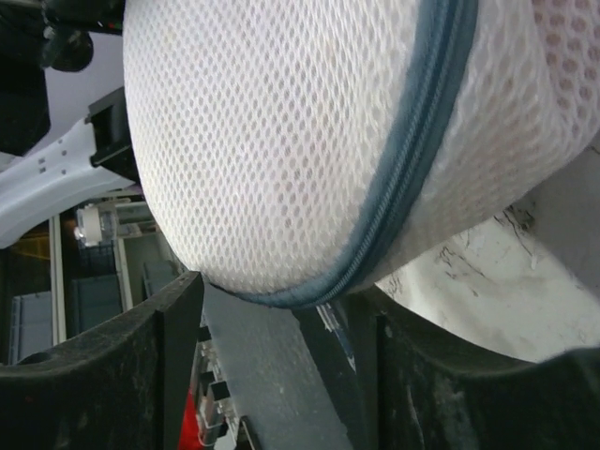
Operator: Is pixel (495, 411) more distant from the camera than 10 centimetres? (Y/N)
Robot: N
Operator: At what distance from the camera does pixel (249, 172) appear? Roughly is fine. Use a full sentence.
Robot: The estimated depth of pixel (249, 172) from the camera is 12 centimetres.
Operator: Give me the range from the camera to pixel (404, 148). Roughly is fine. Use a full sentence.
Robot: Seen from the camera, pixel (404, 148) lies at a depth of 8 centimetres.
